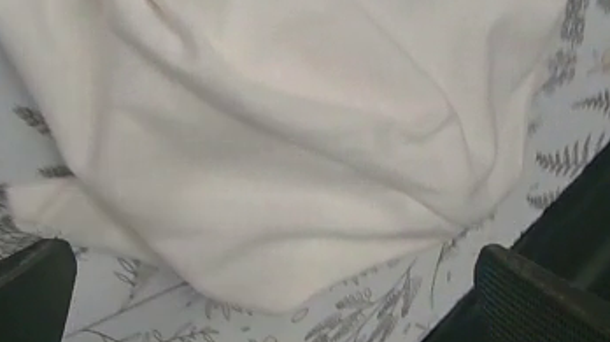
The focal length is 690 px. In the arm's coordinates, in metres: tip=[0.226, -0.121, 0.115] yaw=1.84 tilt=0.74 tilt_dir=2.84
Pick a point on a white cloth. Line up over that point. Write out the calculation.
White cloth: at (276, 28)
Going straight down, the gripper lands at: (166, 173)
Offset right in the image ≈ 0.034 m
Offset up in the image ≈ 0.044 m
Image right, in the arm's axes = (cos(yaw), sin(yaw)) = (cos(1.84), sin(1.84)) = (-0.266, 0.964)
Image up, in the arm's axes = (-sin(yaw), cos(yaw)) = (-0.964, -0.266)
Move = offset right * image right + offset up * image up = 0.034 * (-0.266, 0.964) + 0.044 * (-0.964, -0.266) = (-0.051, 0.021) m
Goal = tip + move = (0.226, -0.121) + (-0.051, 0.021) = (0.175, -0.100) m
Length of the move = sqrt((-0.051)^2 + 0.021^2) = 0.055 m
Lined up to begin with (within 0.02 m)? 0.055 >= 0.02, so no
